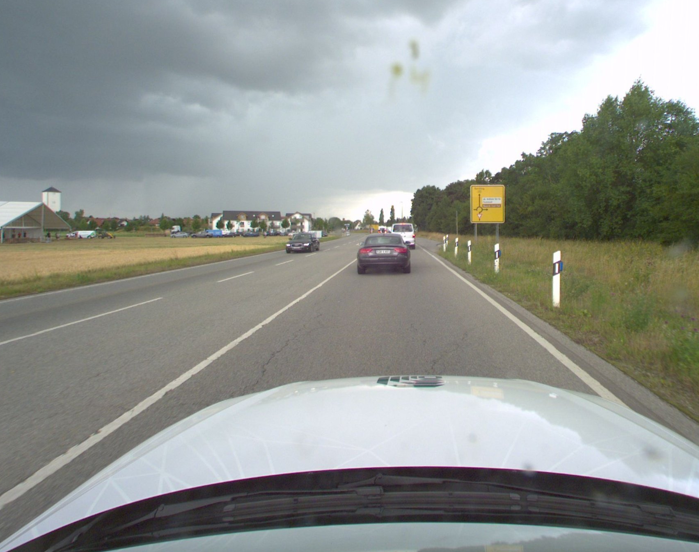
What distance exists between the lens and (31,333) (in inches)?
286

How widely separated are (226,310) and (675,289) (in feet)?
30.6

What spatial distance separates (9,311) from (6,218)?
87465 mm

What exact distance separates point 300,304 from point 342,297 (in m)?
1.07

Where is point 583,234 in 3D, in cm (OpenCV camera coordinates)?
(1718, -290, 2687)

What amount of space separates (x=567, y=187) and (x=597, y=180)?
5.87 ft

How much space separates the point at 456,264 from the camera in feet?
53.4

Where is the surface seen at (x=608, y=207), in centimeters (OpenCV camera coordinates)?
(1808, -462, 2518)

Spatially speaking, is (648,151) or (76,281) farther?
(648,151)

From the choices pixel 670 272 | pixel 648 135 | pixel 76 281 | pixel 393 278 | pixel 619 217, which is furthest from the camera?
pixel 619 217

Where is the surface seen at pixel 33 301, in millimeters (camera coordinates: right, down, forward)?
(-7417, 501, 10827)

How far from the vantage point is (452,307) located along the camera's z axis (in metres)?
7.32

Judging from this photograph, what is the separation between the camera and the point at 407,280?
11.5 m

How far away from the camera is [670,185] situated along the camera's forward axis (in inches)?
687

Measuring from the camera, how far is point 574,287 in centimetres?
764

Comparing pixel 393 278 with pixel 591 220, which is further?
pixel 591 220

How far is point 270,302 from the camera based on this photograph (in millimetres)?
9106

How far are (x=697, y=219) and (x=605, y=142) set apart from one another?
32.1 ft

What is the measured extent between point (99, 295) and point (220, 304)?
14.0 ft

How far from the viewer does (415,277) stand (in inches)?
489

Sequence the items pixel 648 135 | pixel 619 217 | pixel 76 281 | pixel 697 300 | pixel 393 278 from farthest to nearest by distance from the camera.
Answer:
pixel 619 217
pixel 648 135
pixel 76 281
pixel 393 278
pixel 697 300

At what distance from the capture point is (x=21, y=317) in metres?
8.70

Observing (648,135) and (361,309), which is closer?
(361,309)
